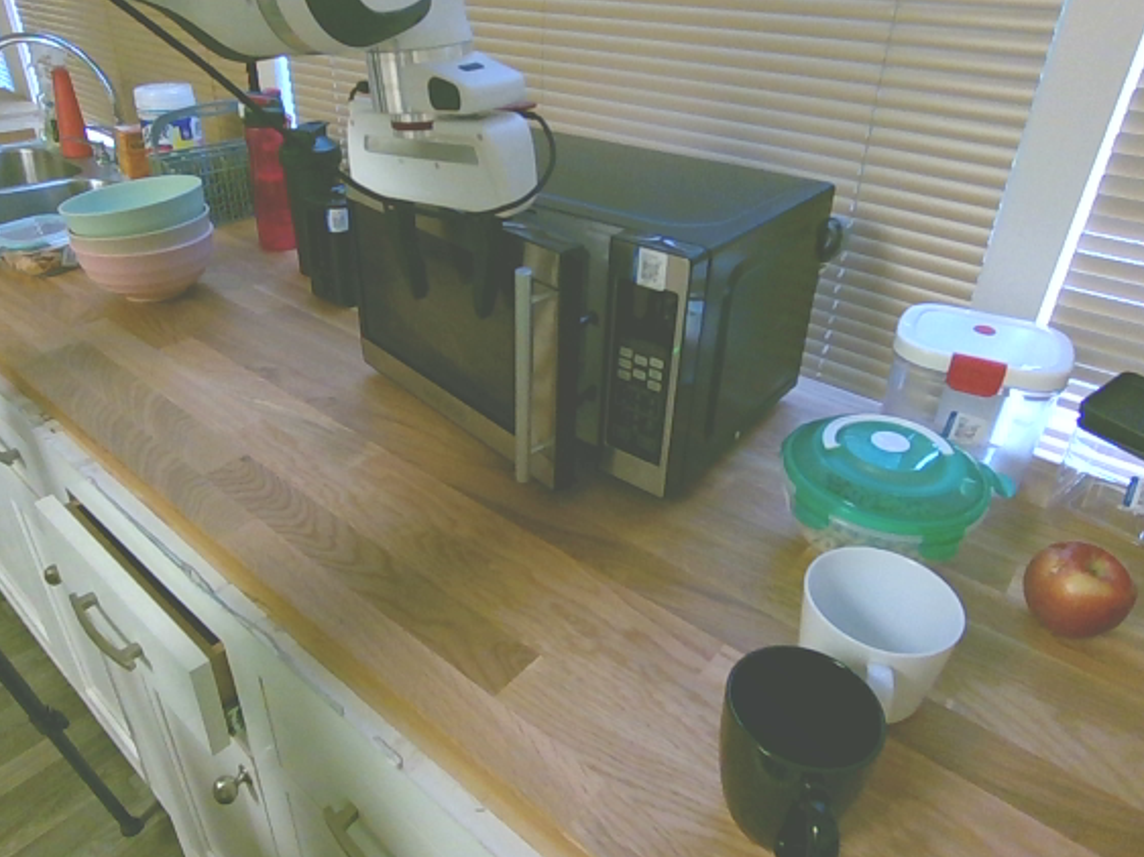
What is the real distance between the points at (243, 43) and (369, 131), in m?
0.14
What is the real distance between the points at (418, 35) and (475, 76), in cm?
5.2
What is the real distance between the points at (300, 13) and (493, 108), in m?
0.15
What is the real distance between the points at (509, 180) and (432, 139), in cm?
8.5
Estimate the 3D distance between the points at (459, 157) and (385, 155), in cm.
9.3
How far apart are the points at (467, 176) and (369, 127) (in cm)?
12.0
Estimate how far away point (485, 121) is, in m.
0.59
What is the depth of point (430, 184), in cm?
67.0
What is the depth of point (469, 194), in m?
0.64
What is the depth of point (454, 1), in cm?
60.4
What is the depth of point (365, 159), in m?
0.72
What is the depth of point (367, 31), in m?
0.54
